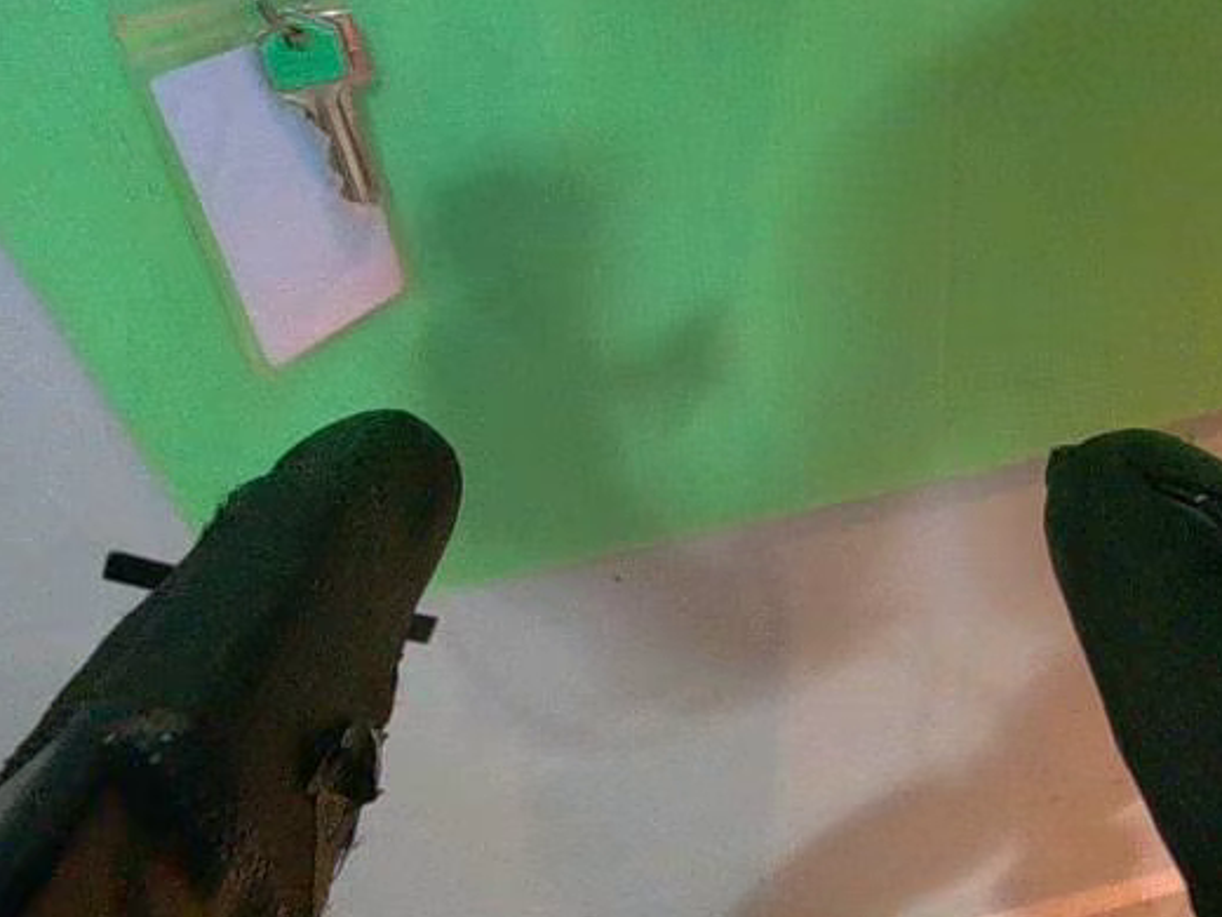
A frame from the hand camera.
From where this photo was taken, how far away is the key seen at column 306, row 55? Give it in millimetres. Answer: Maybe 230 millimetres.
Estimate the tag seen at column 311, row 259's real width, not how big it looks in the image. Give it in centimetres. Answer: Close to 3.4 centimetres.
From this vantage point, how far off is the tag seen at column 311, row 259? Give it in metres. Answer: Its depth is about 0.252 metres.
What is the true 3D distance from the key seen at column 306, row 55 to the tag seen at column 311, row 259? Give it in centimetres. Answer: Close to 5.2 centimetres.
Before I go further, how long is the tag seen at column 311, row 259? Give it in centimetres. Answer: About 7.6 centimetres.
